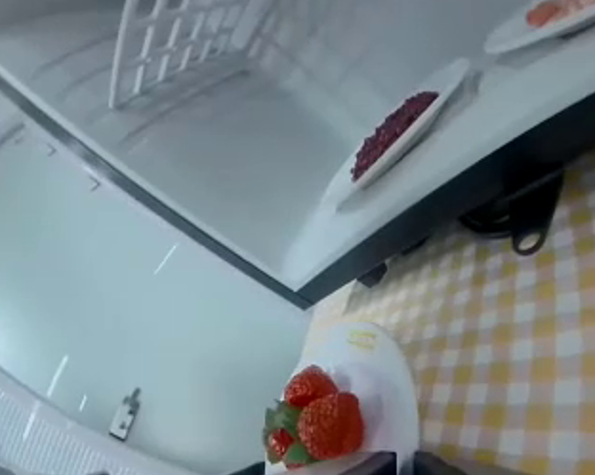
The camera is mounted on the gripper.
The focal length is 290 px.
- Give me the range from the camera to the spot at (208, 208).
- The camera is 24.9 cm from the spot at (208, 208).
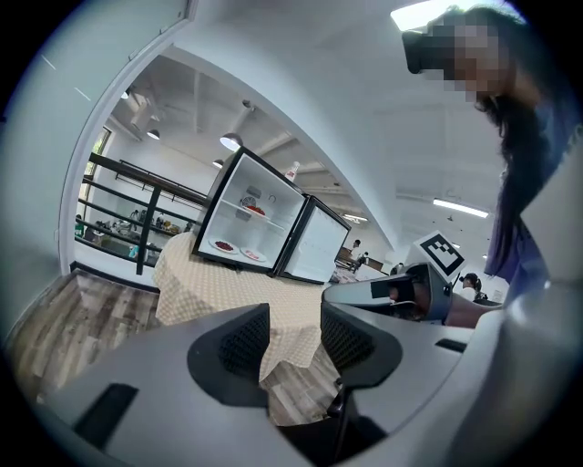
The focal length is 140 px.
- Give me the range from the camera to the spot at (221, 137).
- The camera is 227.5 cm from the spot at (221, 137).
